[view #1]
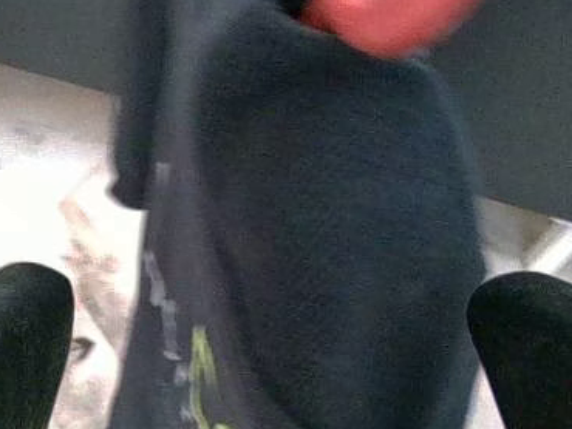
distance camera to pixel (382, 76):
93 mm
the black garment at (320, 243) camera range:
96 mm
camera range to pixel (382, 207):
96 mm
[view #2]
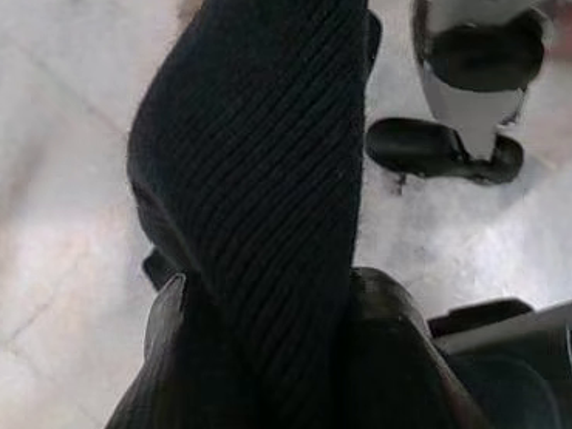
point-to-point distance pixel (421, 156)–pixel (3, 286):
542 mm
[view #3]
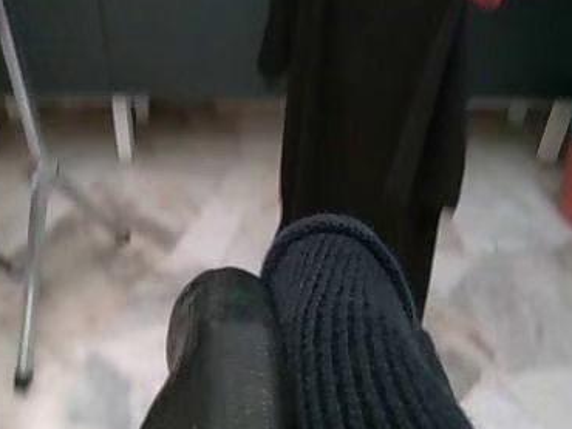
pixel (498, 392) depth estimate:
1022 mm
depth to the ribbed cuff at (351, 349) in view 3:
68 mm
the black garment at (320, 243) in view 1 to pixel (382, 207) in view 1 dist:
11 mm
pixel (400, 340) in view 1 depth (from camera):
100 mm
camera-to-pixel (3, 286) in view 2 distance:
765 mm
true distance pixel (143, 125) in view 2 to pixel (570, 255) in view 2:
759 mm
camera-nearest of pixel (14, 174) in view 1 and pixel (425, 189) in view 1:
pixel (425, 189) in view 1
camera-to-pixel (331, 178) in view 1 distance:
94 mm
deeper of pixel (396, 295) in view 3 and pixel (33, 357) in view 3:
pixel (33, 357) in view 3
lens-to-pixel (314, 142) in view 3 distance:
897 mm
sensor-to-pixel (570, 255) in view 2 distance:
750 mm
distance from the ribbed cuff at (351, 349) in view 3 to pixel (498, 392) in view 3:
1048 mm
